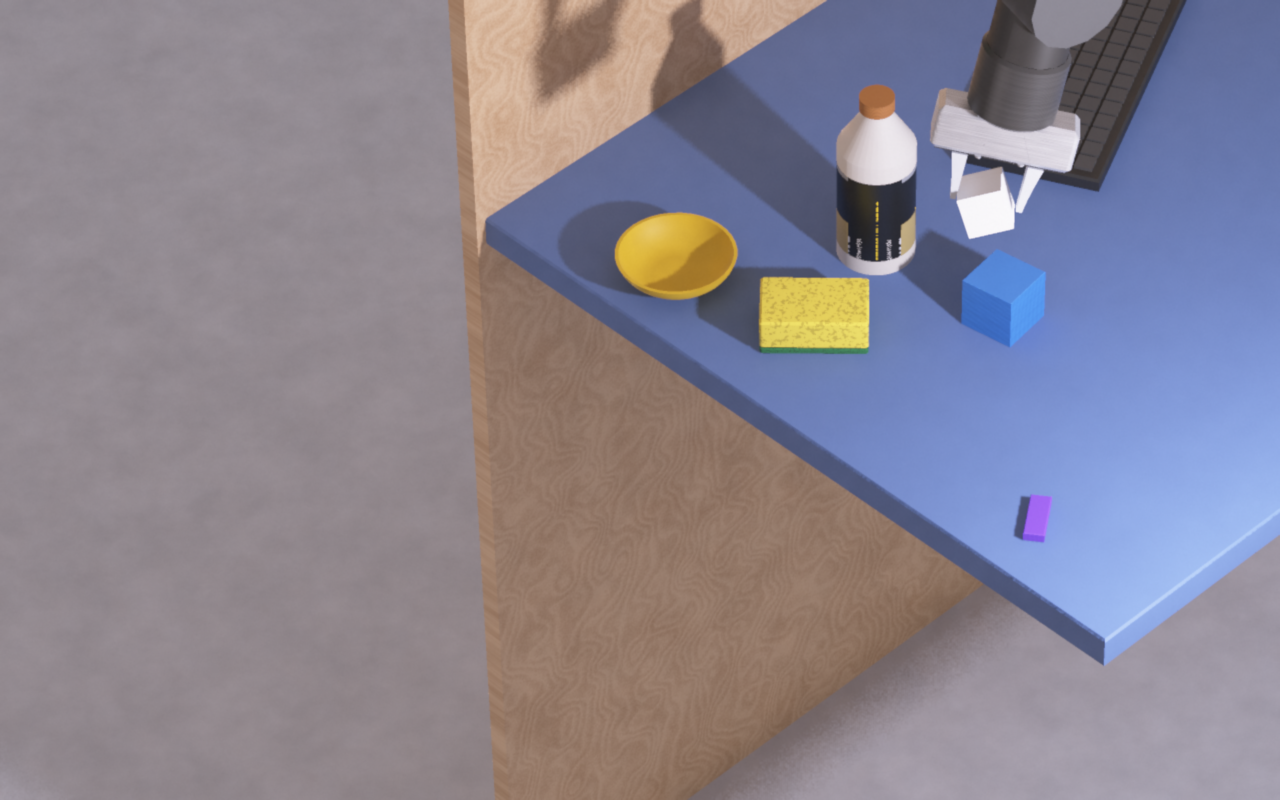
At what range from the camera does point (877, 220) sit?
4.738 meters

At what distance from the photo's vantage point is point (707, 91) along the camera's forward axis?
4.962 metres

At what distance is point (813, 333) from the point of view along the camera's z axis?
469.3 centimetres

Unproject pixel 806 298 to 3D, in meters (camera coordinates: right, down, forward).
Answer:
(0.138, -0.084, 4.709)

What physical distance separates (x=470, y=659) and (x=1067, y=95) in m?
1.094

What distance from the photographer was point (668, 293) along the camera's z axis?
15.518ft

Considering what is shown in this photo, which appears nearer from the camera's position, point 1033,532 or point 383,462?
point 1033,532

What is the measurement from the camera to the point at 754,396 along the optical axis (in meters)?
4.674

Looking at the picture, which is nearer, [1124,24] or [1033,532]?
[1033,532]

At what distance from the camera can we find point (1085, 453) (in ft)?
15.141

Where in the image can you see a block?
(985, 202)

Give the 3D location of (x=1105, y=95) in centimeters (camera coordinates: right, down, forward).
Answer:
(40.5, -26.5, 492.4)

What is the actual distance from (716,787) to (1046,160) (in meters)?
1.307

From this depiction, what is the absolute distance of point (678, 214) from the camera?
480.3 cm

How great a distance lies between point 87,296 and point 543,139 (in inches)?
54.43

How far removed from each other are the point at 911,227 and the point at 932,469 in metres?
0.258

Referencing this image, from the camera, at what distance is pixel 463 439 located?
5.948 m

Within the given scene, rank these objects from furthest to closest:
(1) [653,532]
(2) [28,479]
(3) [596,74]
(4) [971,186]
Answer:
(2) [28,479]
(1) [653,532]
(3) [596,74]
(4) [971,186]
